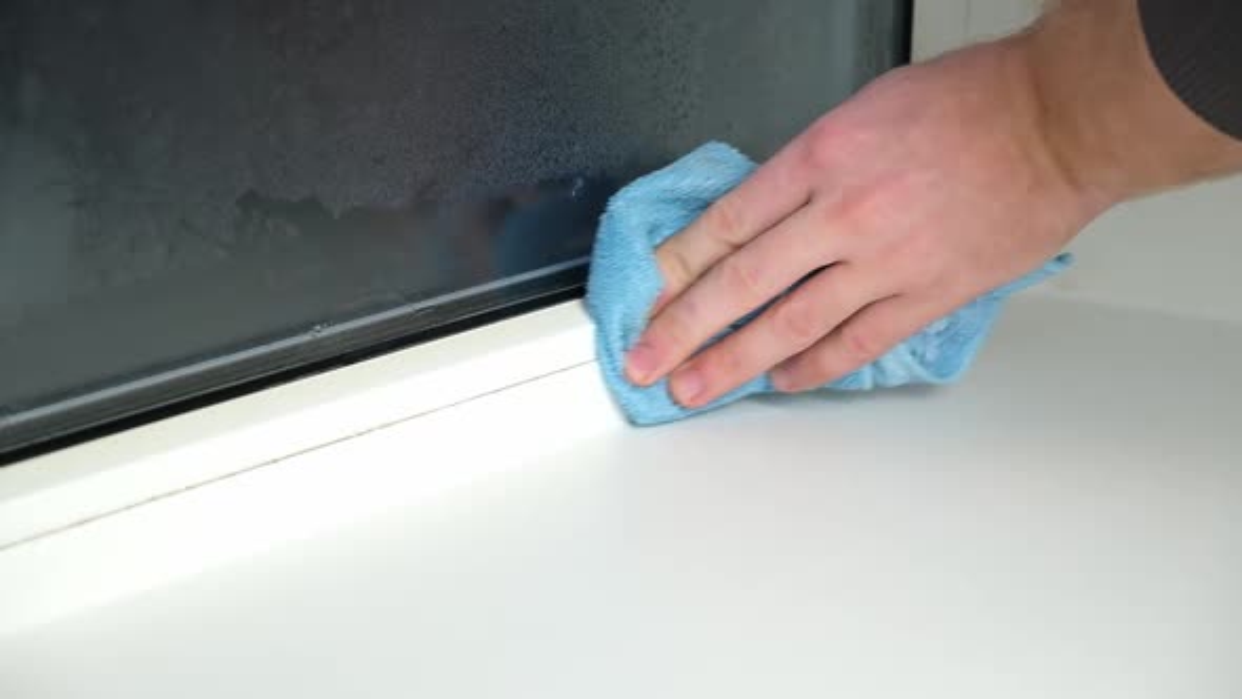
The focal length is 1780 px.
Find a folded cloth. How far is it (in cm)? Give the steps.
Pixel: (643, 287)
Opposite edges: (592, 257), (979, 346)
Size in pixels = √((979 − 592)² + (346 − 257)²) = 397 px
Real size ≈ 15.5 cm
Depth = focal length × real size ÷ size in pixels = 1780 × 15.5 ÷ 397 = 69.5 cm
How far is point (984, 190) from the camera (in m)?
0.632
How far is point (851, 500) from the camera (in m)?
0.644
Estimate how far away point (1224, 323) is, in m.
0.789
